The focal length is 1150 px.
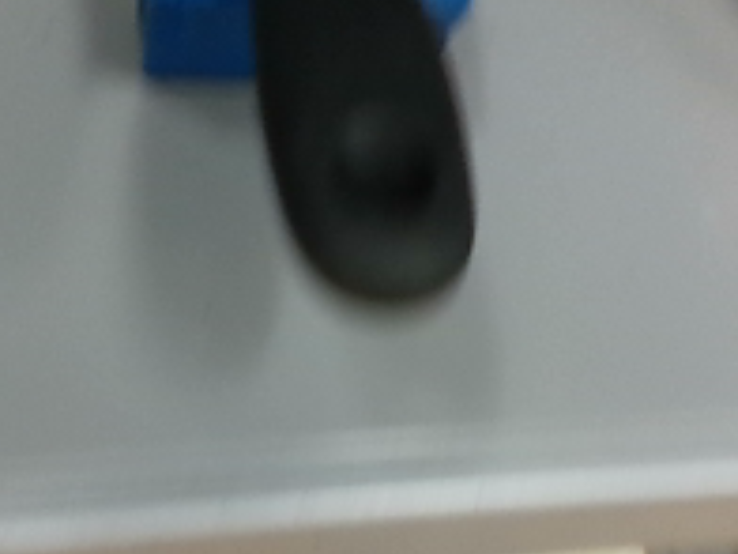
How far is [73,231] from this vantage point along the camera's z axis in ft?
0.62

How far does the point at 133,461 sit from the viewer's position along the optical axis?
0.17 metres

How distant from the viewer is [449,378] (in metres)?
0.19

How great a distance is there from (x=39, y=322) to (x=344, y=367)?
0.05 m

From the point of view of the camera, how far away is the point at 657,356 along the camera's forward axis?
19.9 cm

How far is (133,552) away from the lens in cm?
17.4

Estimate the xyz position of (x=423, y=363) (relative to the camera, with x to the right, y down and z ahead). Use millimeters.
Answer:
(9, 14, 191)

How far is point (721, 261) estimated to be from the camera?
0.21 metres

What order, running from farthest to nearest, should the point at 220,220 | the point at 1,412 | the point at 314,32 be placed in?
the point at 220,220 → the point at 1,412 → the point at 314,32

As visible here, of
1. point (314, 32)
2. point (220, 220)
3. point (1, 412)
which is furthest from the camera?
point (220, 220)

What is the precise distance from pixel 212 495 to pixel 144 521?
1.1 cm

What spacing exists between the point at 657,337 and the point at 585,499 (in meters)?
0.03

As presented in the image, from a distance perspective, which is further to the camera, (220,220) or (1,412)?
(220,220)

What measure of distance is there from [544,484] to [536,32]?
9.3 cm

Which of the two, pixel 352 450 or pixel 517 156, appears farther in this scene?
pixel 517 156

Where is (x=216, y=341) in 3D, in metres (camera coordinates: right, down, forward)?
(-0.025, 0.010, 0.186)

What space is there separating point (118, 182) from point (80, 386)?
0.125ft

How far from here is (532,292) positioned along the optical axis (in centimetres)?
20.1

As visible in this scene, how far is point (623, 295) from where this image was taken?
204 mm

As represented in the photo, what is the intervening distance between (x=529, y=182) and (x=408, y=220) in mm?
84

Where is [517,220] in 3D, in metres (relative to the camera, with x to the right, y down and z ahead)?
(0.027, -0.010, 0.208)

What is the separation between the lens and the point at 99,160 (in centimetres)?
19.8

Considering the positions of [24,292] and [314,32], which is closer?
[314,32]
